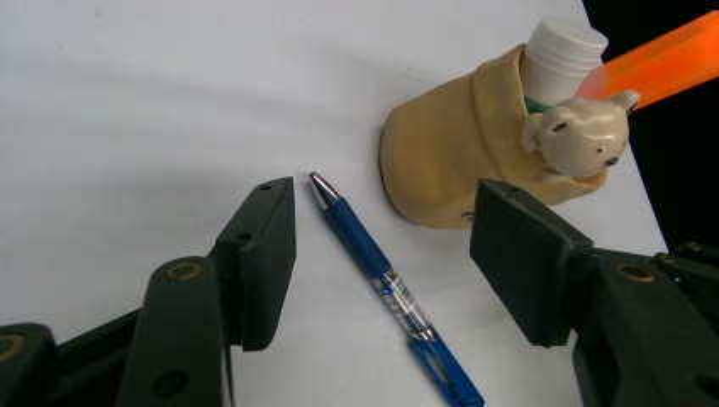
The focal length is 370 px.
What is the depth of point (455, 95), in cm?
15.8
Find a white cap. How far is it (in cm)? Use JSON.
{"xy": [565, 46], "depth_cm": 13.1}
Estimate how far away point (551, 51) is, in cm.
13.4
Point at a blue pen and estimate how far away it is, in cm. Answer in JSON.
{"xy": [428, 346], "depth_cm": 17.0}
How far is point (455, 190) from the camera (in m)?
0.160
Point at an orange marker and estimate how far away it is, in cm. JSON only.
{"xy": [672, 63], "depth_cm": 14.7}
